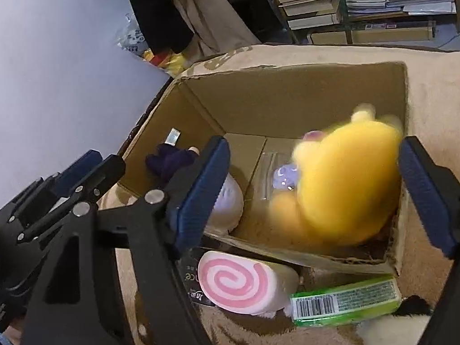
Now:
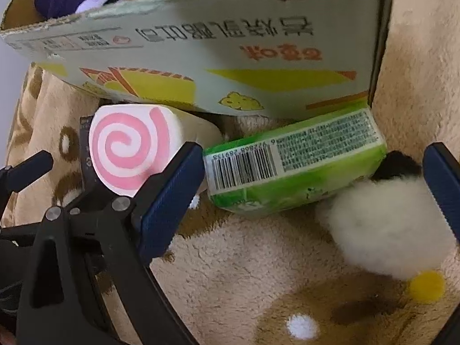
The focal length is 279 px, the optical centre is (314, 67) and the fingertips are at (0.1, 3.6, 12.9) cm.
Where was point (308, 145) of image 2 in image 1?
[354, 298]
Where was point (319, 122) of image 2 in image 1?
[363, 285]
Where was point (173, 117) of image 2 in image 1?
[271, 271]
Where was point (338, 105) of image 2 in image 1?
[375, 275]
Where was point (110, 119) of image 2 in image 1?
[219, 262]
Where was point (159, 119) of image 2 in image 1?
[261, 271]
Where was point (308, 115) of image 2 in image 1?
[357, 277]
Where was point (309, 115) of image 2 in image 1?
[358, 277]
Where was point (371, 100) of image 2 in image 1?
[397, 272]
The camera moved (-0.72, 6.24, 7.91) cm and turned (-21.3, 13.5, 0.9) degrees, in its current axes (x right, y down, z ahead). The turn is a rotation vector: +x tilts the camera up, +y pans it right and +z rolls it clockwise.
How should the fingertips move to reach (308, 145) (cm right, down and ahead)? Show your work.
Same point in image 1: (354, 298)
Lens distortion: too large to triangulate
Estimated depth ≈ 10.8 cm
Right of the camera = (x - centre x) · depth / focal length = (308 - 314) · 10.8 / 279 = -0.2 cm
Down from the camera = (y - centre y) · depth / focal length = (145 - 67) · 10.8 / 279 = 3.0 cm
Offset = (right, down, depth) - fingertips = (-0.2, 3.0, 10.8) - (0.1, 3.6, 12.9) = (-0.3, -0.6, -2.1) cm
If I closed now, would that point be between the fingertips? maybe
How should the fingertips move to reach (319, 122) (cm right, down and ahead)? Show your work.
Same point in image 1: (363, 285)
Lens distortion: too large to triangulate
Estimated depth ≈ 11.3 cm
Right of the camera = (x - centre x) · depth / focal length = (319 - 314) · 11.3 / 279 = 0.2 cm
Down from the camera = (y - centre y) · depth / focal length = (122 - 67) · 11.3 / 279 = 2.2 cm
Offset = (right, down, depth) - fingertips = (0.2, 2.2, 11.3) - (0.1, 3.6, 12.9) = (0.1, -1.4, -1.6) cm
If I closed now, would that point be between the fingertips? maybe
